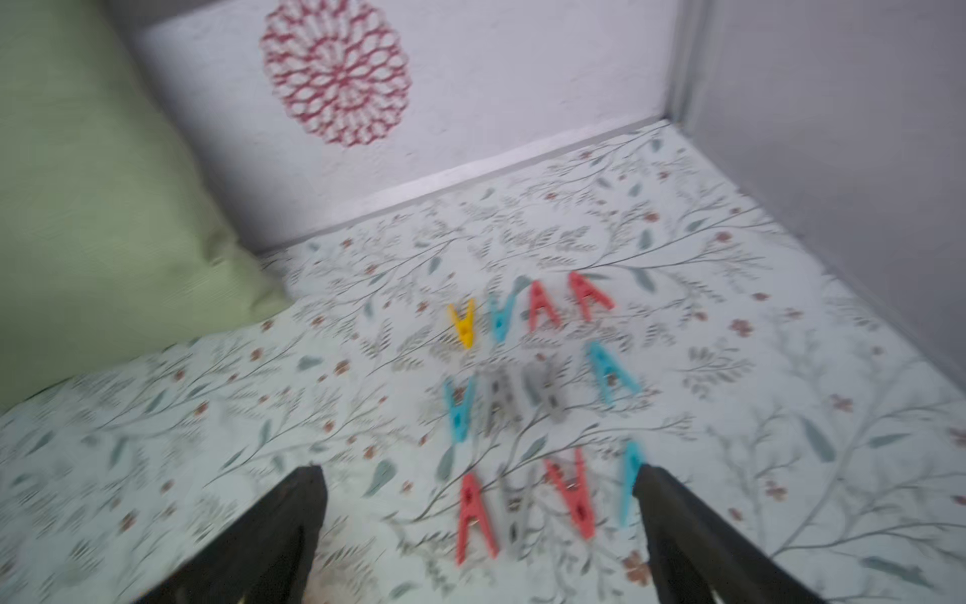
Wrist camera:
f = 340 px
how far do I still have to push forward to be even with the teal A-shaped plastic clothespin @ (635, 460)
About 12 cm

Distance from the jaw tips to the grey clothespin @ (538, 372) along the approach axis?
About 20 cm

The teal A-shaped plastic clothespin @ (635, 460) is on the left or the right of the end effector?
Right

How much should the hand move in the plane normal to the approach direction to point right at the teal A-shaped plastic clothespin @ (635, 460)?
12 cm right, then 14 cm down

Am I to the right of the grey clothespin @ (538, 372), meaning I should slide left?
Nope

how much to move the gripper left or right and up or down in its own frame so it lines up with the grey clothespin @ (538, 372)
5 cm right, then 12 cm down

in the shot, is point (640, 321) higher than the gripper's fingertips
Yep

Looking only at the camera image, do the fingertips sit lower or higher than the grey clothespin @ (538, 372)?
Lower

